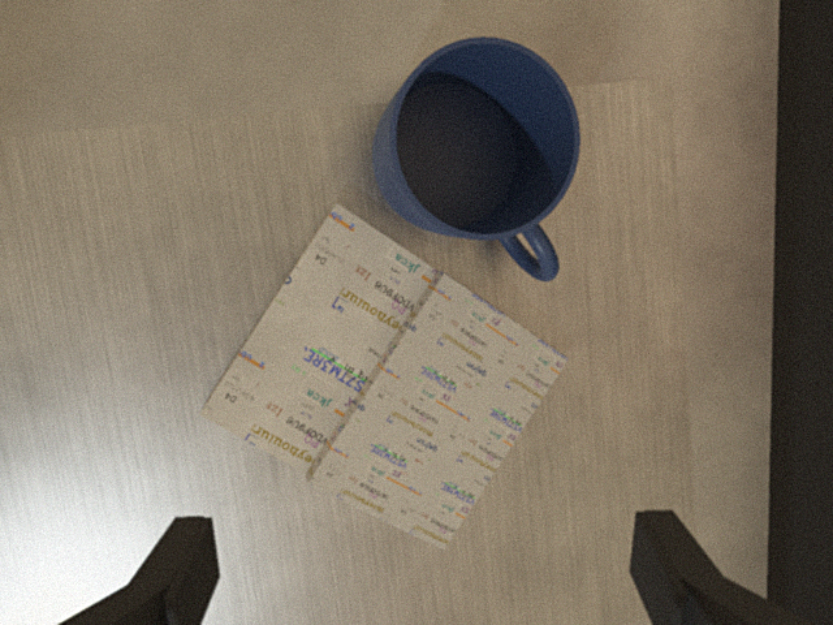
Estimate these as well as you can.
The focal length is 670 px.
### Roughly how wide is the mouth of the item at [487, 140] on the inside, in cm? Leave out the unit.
8.7

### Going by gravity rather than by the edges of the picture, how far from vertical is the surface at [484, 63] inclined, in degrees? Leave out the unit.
1

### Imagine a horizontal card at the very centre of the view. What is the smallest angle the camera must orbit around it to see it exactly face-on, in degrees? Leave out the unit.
13

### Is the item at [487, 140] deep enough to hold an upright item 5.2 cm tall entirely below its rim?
yes

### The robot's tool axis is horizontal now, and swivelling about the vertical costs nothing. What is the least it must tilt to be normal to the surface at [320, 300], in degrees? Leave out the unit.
90

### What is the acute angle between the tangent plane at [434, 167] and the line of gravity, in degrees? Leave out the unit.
90

